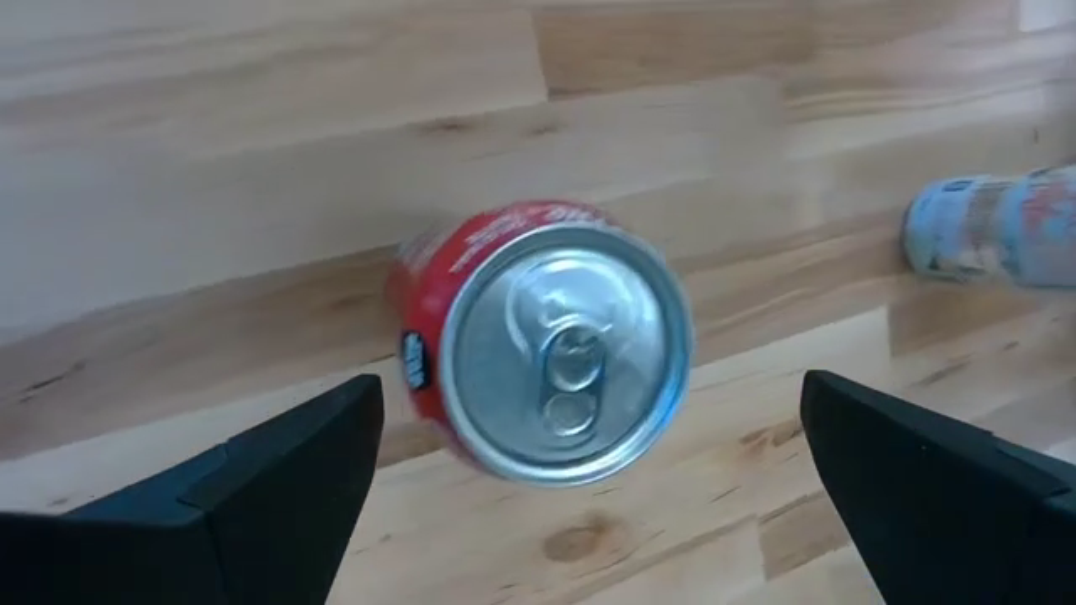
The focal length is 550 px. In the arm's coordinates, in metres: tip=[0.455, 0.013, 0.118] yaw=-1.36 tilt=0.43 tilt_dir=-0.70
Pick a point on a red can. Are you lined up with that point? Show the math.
Red can: at (538, 343)
Going straight down, the gripper lands at: (583, 397)
Gap right in the image ≈ -0.010 m
Gap up in the image ≈ 0.012 m
Image right, in the arm's axes = (cos(yaw), sin(yaw)) = (cos(-1.36), sin(-1.36)) = (0.209, -0.978)
Image up, in the arm's axes = (-sin(yaw), cos(yaw)) = (0.978, 0.209)
Move = gap right × image right + gap up × image up = -0.010 × (0.209, -0.978) + 0.012 × (0.978, 0.209) = (0.010, 0.012) m
Target = tip + move = (0.455, 0.013) + (0.010, 0.012) = (0.465, 0.025) m
Distance to move = √(0.010² + 0.012²) = 0.016 m
Lined up (within 0.02 m)? 0.016 < 0.02, so yes
